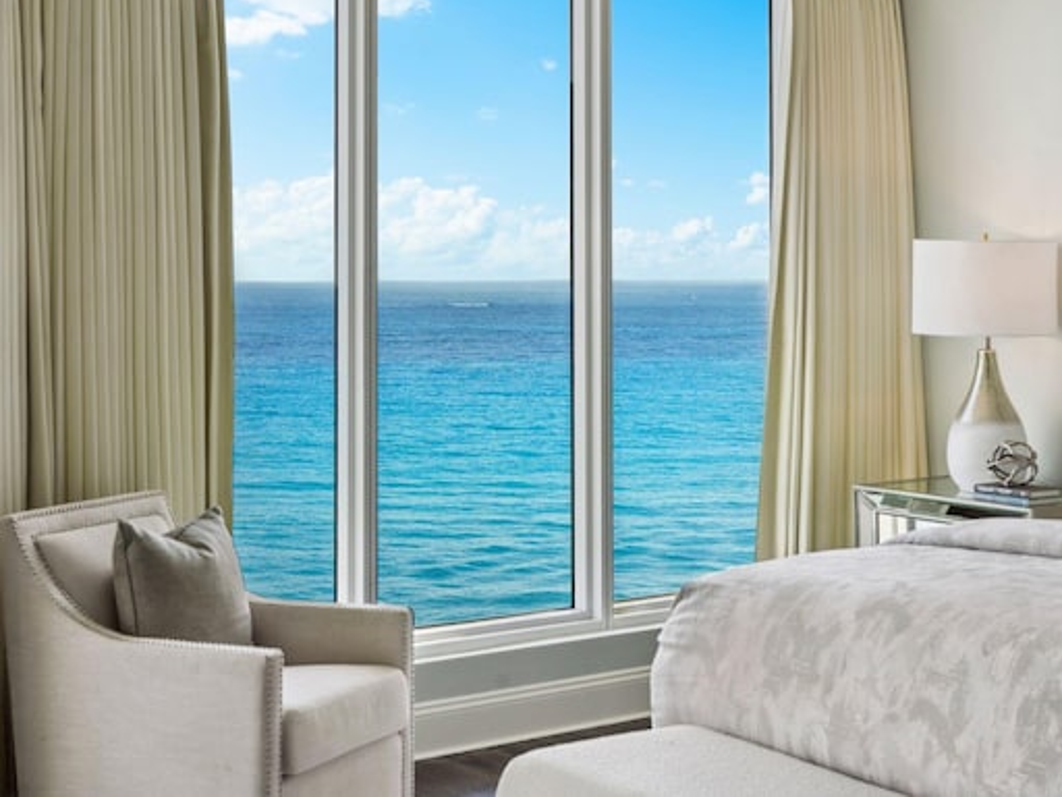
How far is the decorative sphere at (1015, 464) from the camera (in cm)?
496.1
